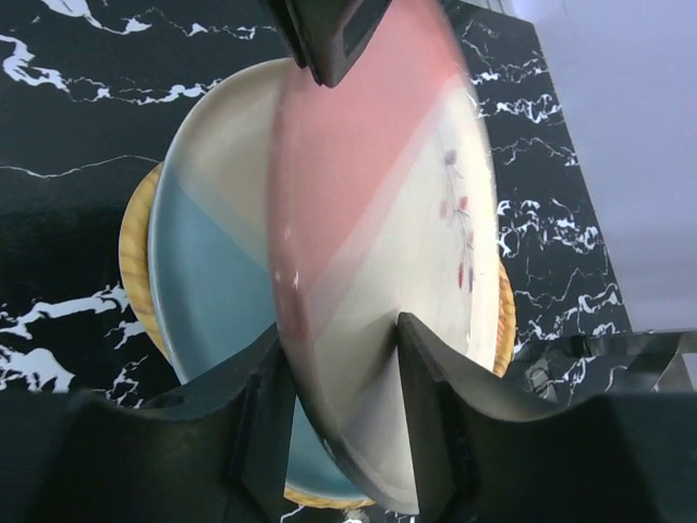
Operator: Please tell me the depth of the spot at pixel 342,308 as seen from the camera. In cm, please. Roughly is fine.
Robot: 12 centimeters
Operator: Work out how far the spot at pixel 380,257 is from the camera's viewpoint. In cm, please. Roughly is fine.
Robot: 14 centimeters
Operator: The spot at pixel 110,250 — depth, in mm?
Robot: 192 millimeters
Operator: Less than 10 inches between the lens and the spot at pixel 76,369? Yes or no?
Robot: yes
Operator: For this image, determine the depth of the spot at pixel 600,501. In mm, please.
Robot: 33 millimeters
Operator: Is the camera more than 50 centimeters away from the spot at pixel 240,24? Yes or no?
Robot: no
